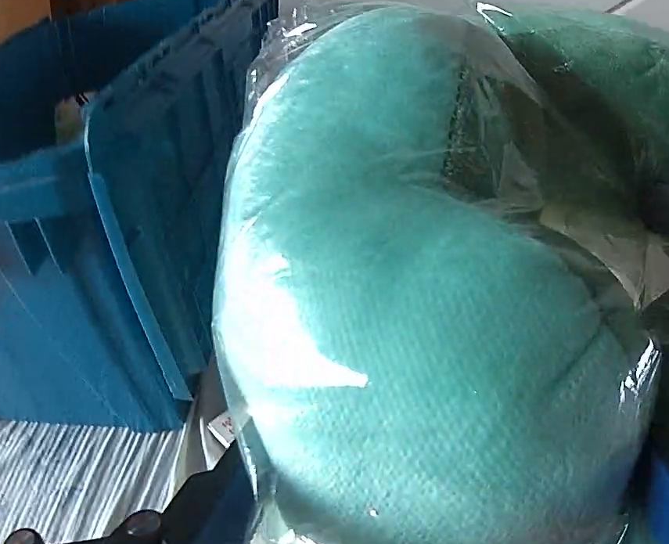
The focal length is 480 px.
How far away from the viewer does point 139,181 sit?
0.250 m

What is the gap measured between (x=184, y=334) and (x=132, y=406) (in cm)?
13.1

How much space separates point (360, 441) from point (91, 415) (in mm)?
424

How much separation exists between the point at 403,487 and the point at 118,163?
21.2cm

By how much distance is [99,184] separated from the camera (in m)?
0.219

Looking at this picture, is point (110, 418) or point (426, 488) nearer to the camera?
point (426, 488)

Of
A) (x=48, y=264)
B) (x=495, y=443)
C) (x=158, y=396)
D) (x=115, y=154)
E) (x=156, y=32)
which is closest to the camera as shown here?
(x=495, y=443)

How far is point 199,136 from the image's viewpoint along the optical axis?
337 mm

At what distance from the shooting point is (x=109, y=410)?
406mm

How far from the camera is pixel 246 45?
460 millimetres

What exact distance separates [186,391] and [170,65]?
0.223m

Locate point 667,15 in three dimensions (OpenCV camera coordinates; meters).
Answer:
(0.580, -0.500, 0.645)

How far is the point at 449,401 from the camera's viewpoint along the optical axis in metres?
0.082

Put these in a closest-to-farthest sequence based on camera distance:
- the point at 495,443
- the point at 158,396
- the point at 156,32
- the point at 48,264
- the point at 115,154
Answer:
the point at 495,443 < the point at 115,154 < the point at 48,264 < the point at 158,396 < the point at 156,32

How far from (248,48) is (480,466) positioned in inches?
19.42

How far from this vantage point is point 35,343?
0.335 meters

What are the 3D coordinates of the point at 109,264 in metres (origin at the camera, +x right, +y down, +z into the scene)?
(-0.144, -0.006, 0.281)

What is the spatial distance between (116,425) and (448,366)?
439 mm

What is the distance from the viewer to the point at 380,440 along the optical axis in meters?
0.086

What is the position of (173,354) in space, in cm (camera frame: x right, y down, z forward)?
(-10.9, 5.3, 30.7)

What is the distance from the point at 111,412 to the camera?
408 mm

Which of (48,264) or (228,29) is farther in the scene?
(228,29)

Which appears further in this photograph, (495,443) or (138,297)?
(138,297)
